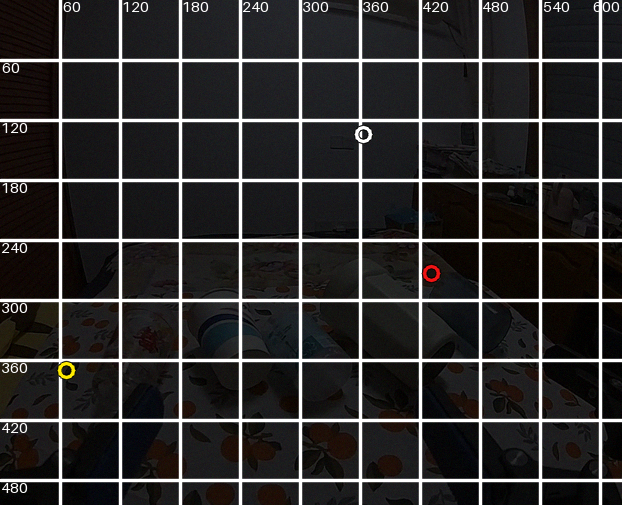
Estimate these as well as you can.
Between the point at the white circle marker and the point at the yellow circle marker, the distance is 2.30 meters.
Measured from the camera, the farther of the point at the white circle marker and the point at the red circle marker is the point at the white circle marker.
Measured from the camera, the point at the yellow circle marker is 0.27 meters away.
